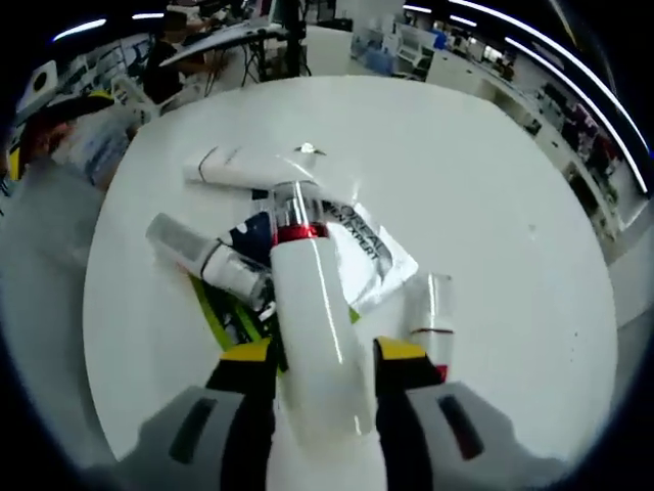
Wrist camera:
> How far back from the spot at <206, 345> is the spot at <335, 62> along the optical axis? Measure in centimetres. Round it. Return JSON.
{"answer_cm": 120}
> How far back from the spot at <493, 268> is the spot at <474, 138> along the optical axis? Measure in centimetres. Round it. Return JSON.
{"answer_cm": 13}
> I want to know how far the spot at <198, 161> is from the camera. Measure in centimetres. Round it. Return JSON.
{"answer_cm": 18}
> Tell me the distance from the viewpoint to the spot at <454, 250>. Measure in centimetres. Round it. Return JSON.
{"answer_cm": 18}
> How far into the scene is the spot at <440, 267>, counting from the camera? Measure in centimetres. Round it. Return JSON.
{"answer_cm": 17}
